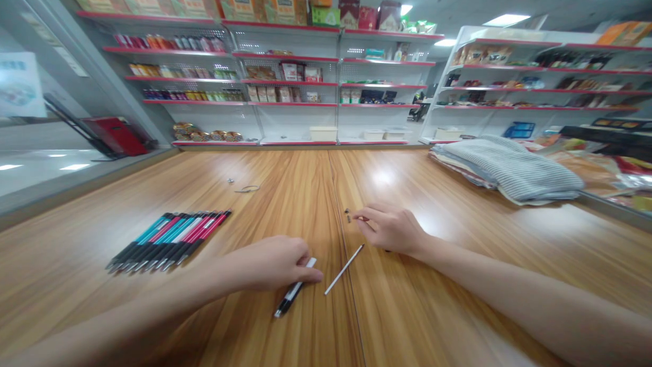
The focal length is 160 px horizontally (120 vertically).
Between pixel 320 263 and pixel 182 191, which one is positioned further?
pixel 182 191

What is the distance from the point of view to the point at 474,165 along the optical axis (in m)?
0.447

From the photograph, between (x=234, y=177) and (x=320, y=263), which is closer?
(x=320, y=263)

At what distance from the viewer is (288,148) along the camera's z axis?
765 mm

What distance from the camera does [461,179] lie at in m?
0.475

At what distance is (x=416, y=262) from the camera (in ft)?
0.791

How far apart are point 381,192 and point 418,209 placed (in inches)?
4.00

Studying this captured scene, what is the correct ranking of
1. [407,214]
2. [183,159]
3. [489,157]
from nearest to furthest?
1. [407,214]
2. [489,157]
3. [183,159]

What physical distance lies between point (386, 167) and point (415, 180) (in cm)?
12.2

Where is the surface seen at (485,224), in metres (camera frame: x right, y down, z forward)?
(0.321, 0.109, 0.303)

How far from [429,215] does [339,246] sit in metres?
0.211

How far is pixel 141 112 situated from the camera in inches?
92.74

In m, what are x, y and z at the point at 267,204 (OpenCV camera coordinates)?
(-0.130, 0.063, 0.387)

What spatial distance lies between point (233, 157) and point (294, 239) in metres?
0.594

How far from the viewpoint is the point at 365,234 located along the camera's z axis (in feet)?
0.837

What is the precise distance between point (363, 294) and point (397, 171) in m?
0.453

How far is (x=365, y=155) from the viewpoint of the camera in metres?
0.669

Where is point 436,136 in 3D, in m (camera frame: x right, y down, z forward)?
(1.998, -1.132, 2.815)

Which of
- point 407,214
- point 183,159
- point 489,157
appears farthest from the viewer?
point 183,159

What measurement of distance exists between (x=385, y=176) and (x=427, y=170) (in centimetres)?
17.2

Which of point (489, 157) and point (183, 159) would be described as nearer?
point (489, 157)

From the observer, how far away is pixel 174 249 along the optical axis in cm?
27.7

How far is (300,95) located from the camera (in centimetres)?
225.1
